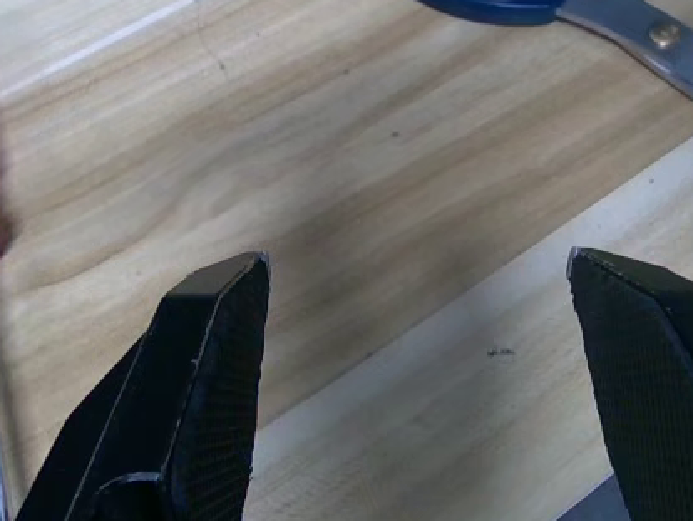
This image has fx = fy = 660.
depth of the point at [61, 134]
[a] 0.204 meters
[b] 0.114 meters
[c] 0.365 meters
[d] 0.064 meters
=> [a]
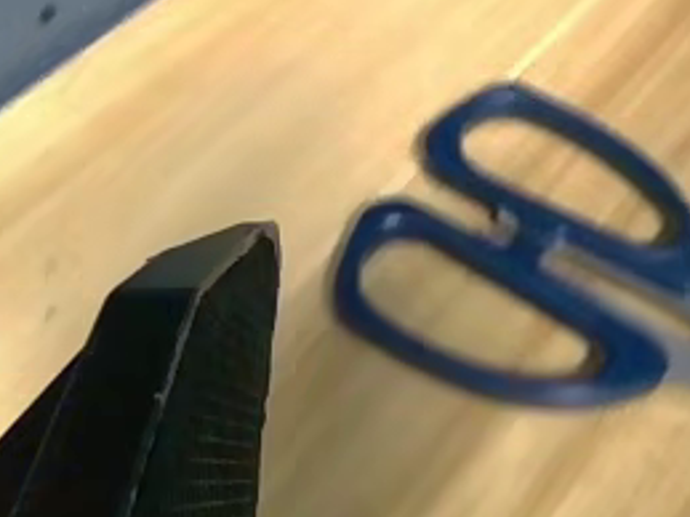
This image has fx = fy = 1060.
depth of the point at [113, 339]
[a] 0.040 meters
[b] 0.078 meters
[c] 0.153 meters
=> [b]
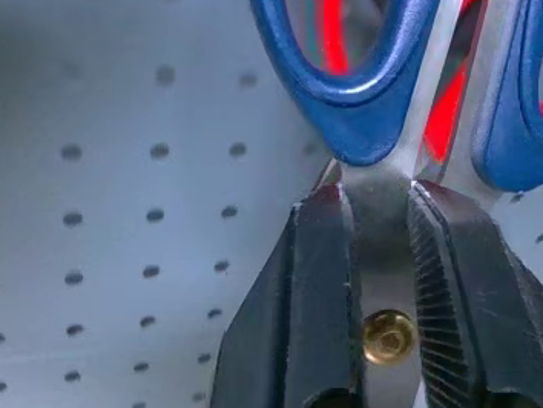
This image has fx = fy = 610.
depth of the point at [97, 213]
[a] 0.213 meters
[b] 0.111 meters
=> [a]
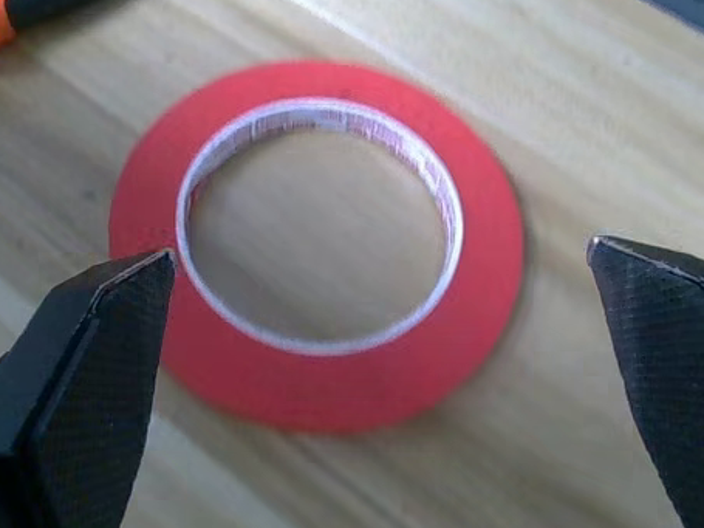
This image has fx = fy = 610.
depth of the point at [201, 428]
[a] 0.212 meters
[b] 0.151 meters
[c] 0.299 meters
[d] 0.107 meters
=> [b]
